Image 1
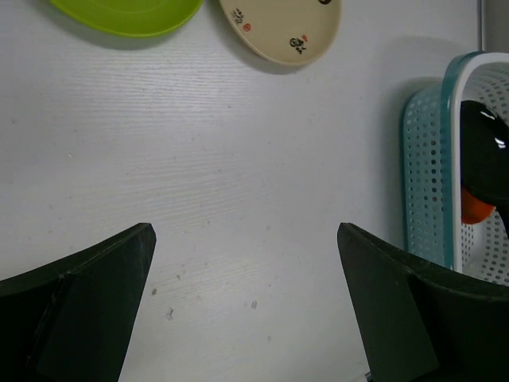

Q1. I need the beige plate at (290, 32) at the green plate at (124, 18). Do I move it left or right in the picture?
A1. Left.

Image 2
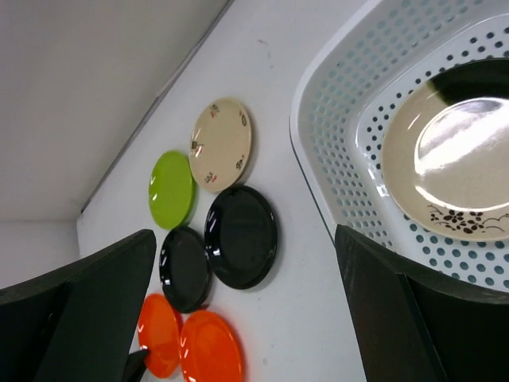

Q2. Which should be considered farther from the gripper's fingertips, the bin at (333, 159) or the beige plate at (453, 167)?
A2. The beige plate.

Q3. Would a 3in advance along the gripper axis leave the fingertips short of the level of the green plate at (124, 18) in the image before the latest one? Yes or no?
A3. Yes.

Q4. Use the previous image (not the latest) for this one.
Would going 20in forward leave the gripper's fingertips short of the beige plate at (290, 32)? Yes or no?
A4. No.

